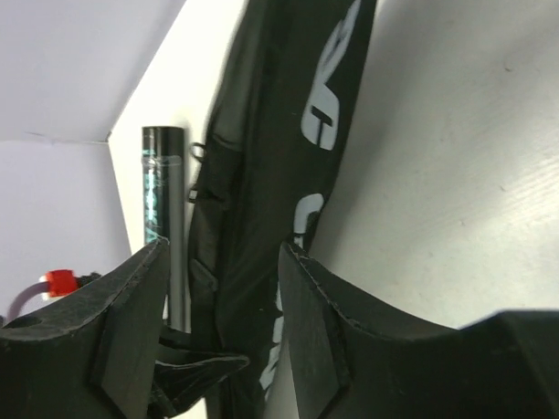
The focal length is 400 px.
The side offset from the fingertips to the bag at (277, 133) works out to 3.2 cm to the right.
Only counting the approach direction, the bag at (277, 133) is forward of the fingertip plane by 10.3 cm.
